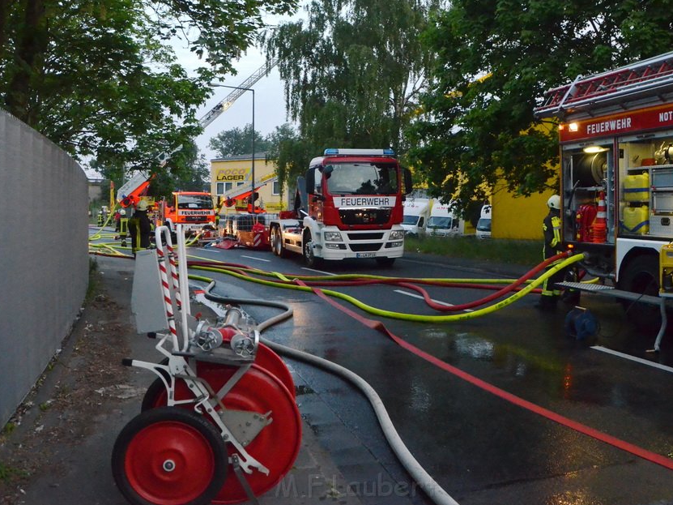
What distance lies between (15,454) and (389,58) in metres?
30.1

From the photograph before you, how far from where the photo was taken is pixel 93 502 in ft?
13.6

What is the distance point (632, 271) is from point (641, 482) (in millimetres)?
5383

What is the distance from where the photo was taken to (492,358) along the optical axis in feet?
26.8

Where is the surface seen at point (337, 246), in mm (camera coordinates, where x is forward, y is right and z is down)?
(18600, 23, -165)

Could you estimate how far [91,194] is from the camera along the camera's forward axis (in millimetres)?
24649

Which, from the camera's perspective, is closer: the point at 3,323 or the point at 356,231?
the point at 3,323

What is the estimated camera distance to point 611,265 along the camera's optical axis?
33.3 feet

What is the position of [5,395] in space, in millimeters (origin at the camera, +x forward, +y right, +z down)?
(5093, -2268, 976)

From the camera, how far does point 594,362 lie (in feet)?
25.6

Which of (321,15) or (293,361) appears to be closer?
(293,361)

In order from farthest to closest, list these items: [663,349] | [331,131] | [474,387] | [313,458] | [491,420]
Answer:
1. [331,131]
2. [663,349]
3. [474,387]
4. [491,420]
5. [313,458]

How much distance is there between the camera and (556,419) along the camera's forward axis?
5.82 m

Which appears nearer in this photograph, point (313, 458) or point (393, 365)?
point (313, 458)

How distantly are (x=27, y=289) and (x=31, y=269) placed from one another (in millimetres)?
332

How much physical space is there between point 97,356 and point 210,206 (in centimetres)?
3963

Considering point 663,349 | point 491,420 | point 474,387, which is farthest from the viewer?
point 663,349

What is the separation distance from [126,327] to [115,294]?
12.8ft

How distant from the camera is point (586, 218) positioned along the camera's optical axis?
10.6 meters

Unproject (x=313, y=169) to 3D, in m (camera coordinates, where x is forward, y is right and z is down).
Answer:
(19.32, -0.62, -2.18)

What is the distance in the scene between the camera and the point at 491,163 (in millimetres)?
18877

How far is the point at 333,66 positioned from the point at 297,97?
2.20 metres

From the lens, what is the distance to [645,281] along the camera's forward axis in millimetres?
9185
